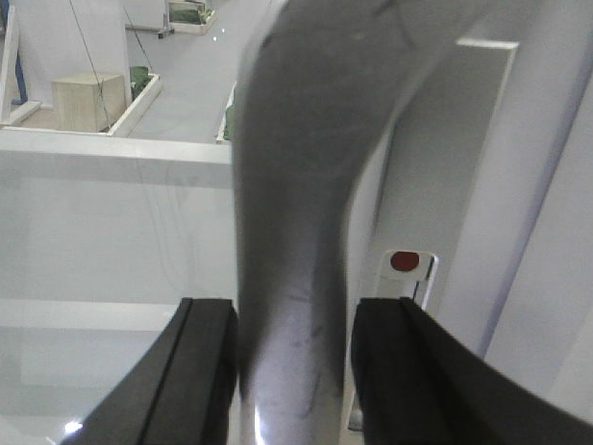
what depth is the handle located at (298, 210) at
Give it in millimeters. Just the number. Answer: 77
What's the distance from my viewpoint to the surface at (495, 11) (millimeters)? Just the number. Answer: 225
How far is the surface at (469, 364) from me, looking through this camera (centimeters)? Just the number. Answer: 8.4
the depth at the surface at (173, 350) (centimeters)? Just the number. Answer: 9.2
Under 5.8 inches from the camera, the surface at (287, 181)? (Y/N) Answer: Y
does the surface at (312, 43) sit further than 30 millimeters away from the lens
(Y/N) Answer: Y
